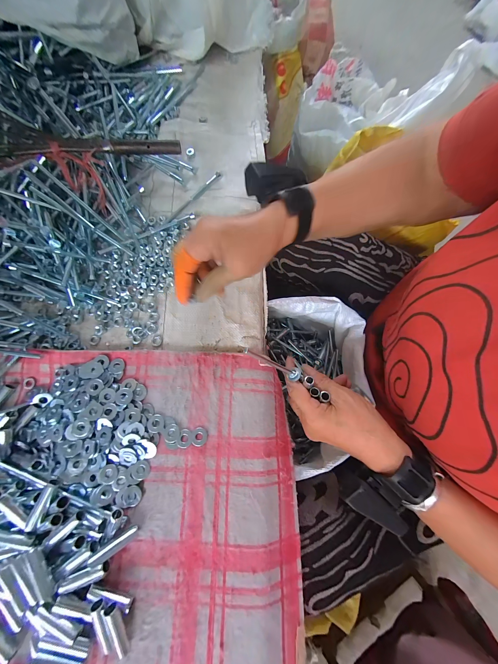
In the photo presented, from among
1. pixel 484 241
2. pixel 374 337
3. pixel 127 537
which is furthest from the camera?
pixel 374 337

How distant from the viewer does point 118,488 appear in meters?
0.244

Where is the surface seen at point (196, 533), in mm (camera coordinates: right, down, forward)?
(-54, 206, 235)

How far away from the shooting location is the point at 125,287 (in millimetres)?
316

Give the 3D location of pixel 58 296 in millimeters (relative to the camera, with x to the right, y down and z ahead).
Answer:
(-252, -47, 306)

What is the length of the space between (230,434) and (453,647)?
1.794 feet

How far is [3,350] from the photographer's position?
0.907 ft

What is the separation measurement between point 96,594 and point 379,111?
95.6cm

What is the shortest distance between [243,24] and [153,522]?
807 mm

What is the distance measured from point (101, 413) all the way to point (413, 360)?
0.342 m

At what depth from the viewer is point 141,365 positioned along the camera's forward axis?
0.286 m

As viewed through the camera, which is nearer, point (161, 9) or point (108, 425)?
point (108, 425)

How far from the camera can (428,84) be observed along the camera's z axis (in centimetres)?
47.1

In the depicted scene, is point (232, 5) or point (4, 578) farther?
point (232, 5)

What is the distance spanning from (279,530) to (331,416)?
0.133m

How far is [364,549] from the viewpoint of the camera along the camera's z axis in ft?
0.886

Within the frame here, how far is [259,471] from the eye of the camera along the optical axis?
0.831ft

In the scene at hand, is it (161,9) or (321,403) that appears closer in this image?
(321,403)

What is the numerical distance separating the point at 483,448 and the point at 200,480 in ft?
0.844

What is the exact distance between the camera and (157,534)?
23.6cm

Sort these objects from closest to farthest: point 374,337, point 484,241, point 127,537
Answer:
1. point 484,241
2. point 127,537
3. point 374,337

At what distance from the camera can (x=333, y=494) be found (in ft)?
0.997

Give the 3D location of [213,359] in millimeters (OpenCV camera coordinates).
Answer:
(-44, 34, 289)
